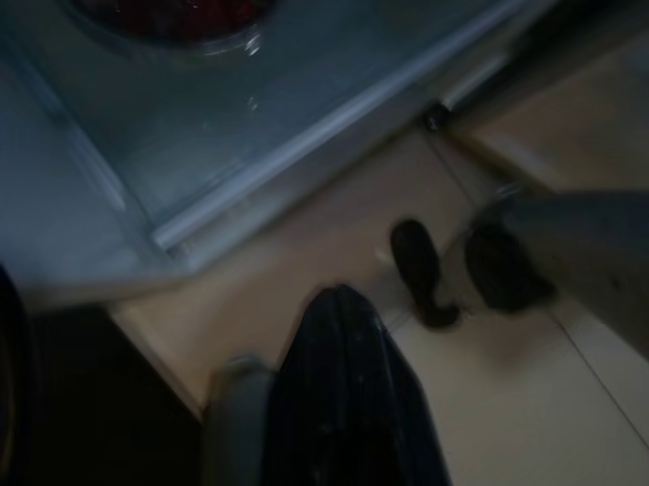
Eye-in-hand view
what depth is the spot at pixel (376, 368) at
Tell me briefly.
From the lens, the spot at pixel (376, 368) is about 7.3cm away.
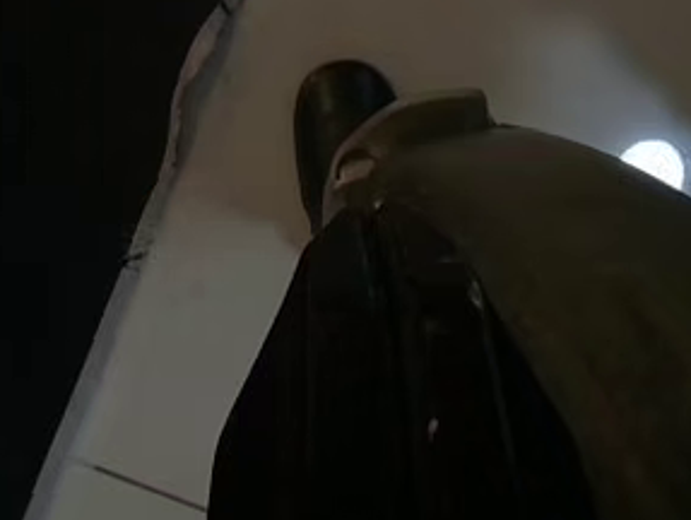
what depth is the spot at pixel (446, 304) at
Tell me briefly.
From the lens, the spot at pixel (446, 304) is about 8.1cm away.
